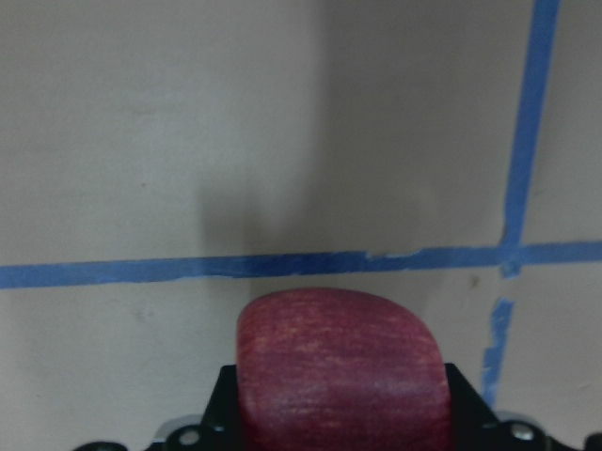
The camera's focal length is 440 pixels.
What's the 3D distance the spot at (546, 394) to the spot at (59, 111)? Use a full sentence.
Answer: Measured in 3D, the distance from the spot at (546, 394) to the spot at (59, 111) is 25.1cm.
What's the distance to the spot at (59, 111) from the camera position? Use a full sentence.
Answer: The distance between the lens and the spot at (59, 111) is 15.4cm.
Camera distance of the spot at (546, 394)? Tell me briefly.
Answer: The scene depth at the spot at (546, 394) is 21.7cm.
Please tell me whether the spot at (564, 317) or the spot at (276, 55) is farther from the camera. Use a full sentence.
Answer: From the camera's viewpoint, the farther of the spot at (564, 317) and the spot at (276, 55) is the spot at (564, 317).
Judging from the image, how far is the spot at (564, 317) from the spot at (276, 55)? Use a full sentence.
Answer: In the real scene, the spot at (564, 317) and the spot at (276, 55) are separated by 17.4cm, point to point.
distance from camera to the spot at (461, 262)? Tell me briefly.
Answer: The spot at (461, 262) appears at a camera distance of 18.8cm.
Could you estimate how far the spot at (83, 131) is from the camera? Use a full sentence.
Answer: The camera's distance to the spot at (83, 131) comes out to 15.7cm.
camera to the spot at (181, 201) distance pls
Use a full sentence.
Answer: The distance between the lens and the spot at (181, 201) is 16.9cm.
